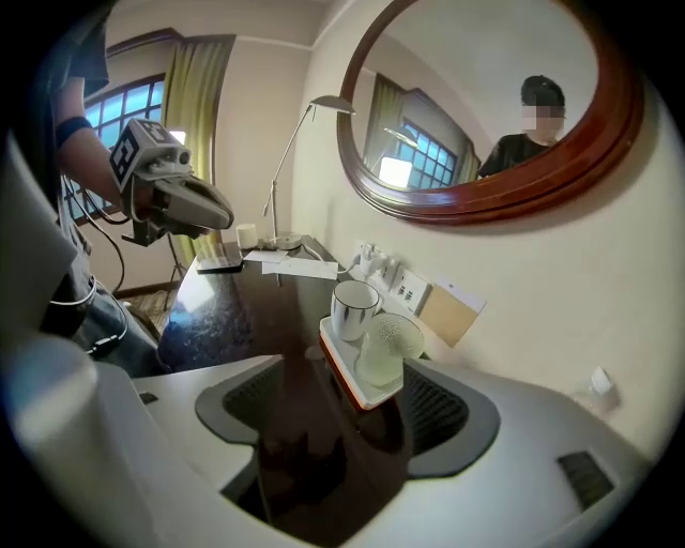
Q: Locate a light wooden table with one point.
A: Not in view
Q: Quick one: depth of the white mug at 352,309?
A: Approximately 9 in
